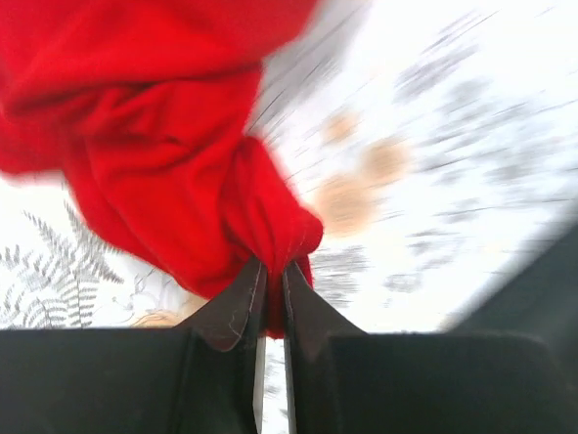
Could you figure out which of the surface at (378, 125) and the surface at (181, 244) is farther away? the surface at (378, 125)
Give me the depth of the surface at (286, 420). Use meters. around 0.25 metres
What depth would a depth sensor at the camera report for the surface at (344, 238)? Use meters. around 0.26 metres
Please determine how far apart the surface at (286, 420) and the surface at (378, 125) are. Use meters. around 0.21 metres
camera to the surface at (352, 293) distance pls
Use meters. around 0.26 metres
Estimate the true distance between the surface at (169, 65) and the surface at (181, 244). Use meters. around 0.09 metres
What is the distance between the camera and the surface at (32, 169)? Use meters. around 0.22 metres
